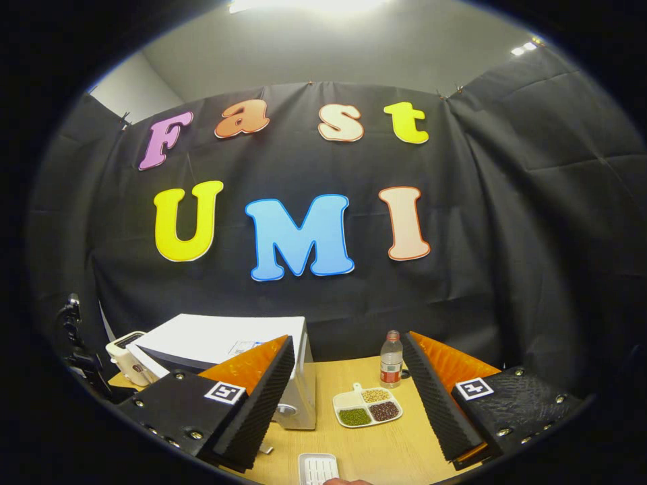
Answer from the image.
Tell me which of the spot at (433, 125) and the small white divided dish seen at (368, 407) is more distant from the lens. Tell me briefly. That would be the spot at (433, 125).
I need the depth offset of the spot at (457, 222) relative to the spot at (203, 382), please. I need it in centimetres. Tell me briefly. About 64.4 centimeters.
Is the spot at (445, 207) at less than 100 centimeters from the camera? Yep
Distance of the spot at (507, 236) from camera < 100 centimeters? Yep
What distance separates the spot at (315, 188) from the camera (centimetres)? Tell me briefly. Roughly 70.5 centimeters.
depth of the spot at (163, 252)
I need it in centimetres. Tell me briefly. Its depth is about 61.7 centimeters.
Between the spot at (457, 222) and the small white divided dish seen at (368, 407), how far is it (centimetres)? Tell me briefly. roughly 76.7 centimeters
